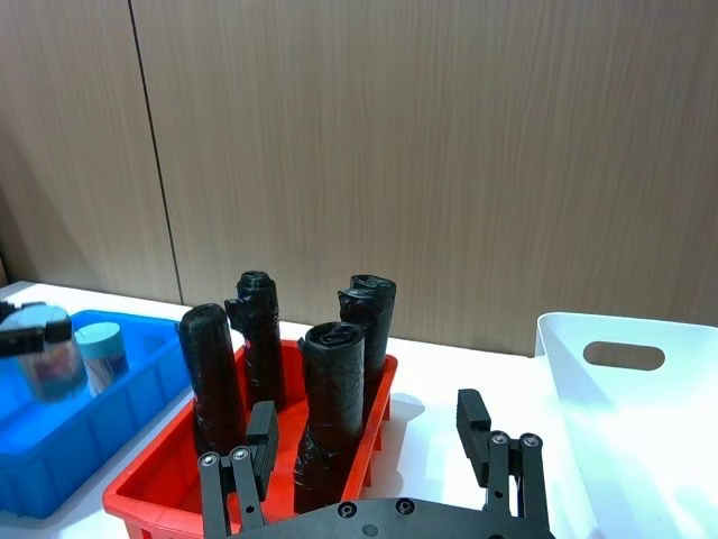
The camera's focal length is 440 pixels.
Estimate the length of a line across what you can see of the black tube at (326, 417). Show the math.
Real size ≈ 4.4 cm
Endpoints: (307, 417), (361, 419)
Apparent size = √((361 - 307)² + (419 - 417)²) = 54 px
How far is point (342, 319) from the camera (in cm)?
43.7
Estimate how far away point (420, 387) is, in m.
0.545
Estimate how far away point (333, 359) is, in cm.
32.4
